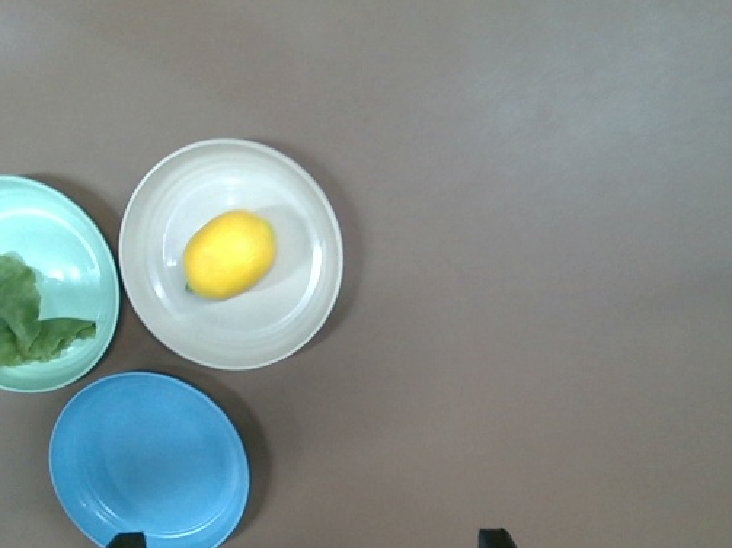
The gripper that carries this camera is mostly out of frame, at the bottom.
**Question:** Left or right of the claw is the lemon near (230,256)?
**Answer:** left

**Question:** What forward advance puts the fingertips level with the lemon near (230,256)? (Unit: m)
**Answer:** 0.290 m

